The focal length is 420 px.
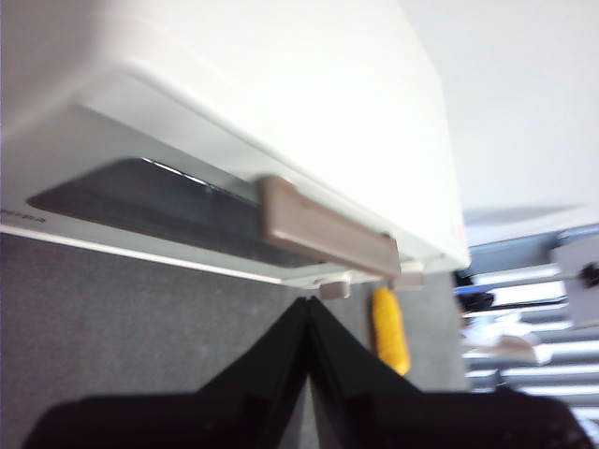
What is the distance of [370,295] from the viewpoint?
26.42 inches

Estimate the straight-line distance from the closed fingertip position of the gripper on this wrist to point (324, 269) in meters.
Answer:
0.261

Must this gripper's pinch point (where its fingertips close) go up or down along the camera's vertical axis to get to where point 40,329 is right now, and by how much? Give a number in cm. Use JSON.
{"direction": "down", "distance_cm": 3.6}

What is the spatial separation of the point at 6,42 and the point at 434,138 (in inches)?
13.16

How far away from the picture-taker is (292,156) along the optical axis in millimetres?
171

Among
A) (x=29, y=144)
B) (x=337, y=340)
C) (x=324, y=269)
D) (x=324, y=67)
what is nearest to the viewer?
(x=337, y=340)

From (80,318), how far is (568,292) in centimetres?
139.7

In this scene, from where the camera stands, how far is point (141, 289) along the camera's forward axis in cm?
33.2

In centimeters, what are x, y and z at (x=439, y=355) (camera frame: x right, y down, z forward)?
(27.1, 26.7, 87.1)

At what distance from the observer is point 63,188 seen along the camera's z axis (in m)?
0.191

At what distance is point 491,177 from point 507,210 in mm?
263

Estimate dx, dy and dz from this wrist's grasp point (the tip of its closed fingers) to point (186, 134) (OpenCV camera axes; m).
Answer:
(-0.042, -0.061, 0.024)

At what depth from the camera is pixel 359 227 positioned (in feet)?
0.772

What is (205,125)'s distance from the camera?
0.142m

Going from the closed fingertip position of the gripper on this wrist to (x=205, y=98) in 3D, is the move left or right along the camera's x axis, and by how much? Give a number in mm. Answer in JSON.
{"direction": "left", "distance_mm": 33}

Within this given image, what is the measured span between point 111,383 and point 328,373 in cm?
26.4

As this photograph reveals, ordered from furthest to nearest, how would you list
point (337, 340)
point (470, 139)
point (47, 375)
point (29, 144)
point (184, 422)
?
point (470, 139)
point (47, 375)
point (29, 144)
point (337, 340)
point (184, 422)

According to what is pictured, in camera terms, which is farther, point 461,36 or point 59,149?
point 461,36

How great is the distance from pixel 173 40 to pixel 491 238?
63.98 inches

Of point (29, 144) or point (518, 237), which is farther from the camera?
point (518, 237)

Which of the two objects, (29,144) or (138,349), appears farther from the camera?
(138,349)

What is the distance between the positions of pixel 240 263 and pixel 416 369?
0.533 m

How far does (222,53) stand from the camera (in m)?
0.144

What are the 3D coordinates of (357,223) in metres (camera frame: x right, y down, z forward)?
(0.028, -0.001, 0.235)

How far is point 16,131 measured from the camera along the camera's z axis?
0.150 m

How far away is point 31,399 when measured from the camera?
0.252 metres

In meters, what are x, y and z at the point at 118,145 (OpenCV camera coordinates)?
(-0.069, -0.029, 0.156)
